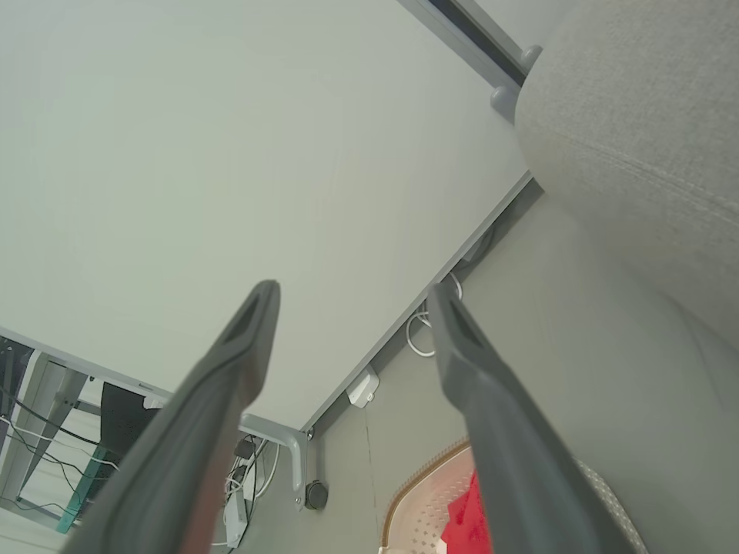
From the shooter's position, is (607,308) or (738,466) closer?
(738,466)

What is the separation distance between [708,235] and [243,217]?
2.240 ft

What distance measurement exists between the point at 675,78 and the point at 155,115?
68.7 cm

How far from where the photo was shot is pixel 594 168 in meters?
0.284

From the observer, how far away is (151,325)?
0.811 metres

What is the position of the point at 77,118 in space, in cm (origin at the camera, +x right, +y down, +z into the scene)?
(-48.8, -26.5, 59.3)

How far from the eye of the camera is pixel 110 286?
752 millimetres

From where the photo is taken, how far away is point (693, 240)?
0.212m

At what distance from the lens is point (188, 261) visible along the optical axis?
0.752 m

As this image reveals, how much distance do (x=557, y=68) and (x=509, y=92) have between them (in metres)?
0.374

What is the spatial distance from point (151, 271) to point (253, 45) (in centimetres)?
47.6

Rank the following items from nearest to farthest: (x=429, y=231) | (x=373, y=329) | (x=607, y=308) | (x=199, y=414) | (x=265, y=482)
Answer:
1. (x=199, y=414)
2. (x=607, y=308)
3. (x=429, y=231)
4. (x=373, y=329)
5. (x=265, y=482)

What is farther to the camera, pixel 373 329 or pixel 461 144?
pixel 373 329

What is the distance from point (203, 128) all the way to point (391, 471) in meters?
0.764

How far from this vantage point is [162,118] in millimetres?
615

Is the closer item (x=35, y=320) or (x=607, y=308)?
(x=607, y=308)

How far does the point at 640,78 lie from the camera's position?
0.244m

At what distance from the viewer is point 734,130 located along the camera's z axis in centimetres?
18.2

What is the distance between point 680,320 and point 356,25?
0.636m

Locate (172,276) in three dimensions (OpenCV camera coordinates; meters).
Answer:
(-0.410, -0.001, 0.762)

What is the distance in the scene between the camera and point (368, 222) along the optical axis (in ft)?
2.516

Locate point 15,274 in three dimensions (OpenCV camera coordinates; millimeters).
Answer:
(-712, -5, 706)

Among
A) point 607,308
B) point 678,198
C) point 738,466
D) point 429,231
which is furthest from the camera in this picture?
point 429,231
